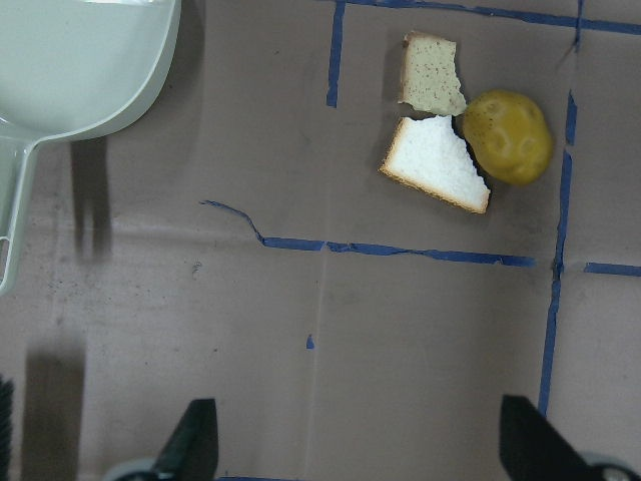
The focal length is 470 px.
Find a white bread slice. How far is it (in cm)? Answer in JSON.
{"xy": [428, 159], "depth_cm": 43.9}
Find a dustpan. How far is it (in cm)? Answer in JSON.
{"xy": [85, 62], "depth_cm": 43.6}
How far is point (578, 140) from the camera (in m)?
0.459
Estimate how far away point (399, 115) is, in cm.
45.1
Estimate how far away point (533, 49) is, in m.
0.453
